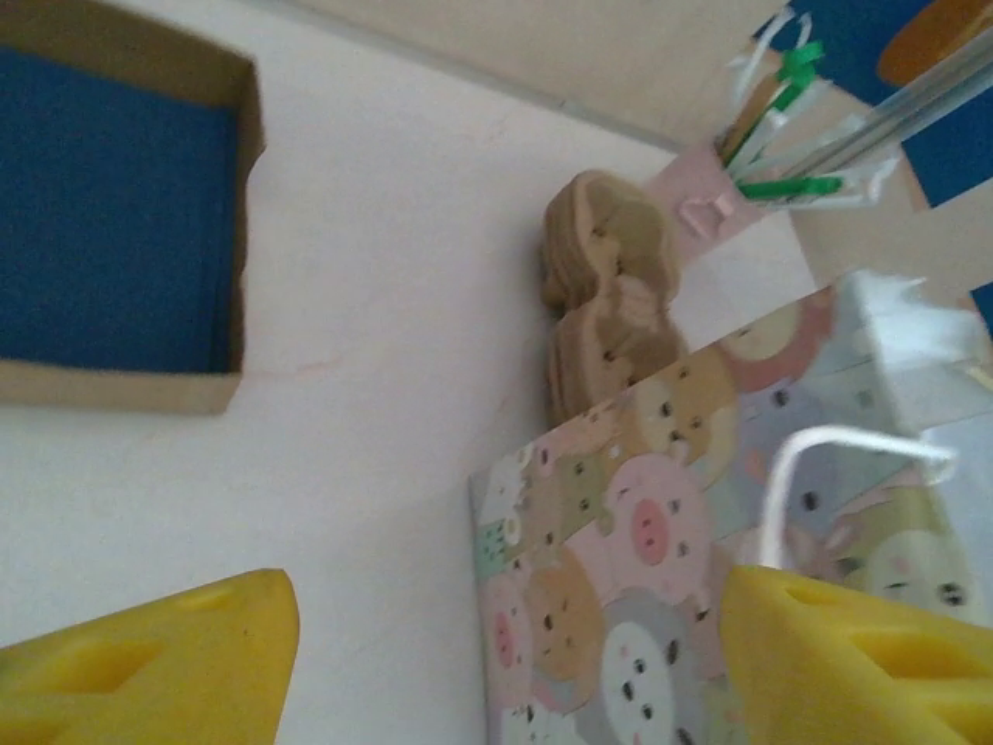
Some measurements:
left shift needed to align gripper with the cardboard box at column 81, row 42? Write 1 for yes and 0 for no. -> 1
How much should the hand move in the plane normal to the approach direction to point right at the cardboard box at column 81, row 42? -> The gripper should go 0.235 m left and 0.091 m up.
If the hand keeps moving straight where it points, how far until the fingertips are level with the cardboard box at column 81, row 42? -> The cardboard box at column 81, row 42 is 0.311 m ahead.
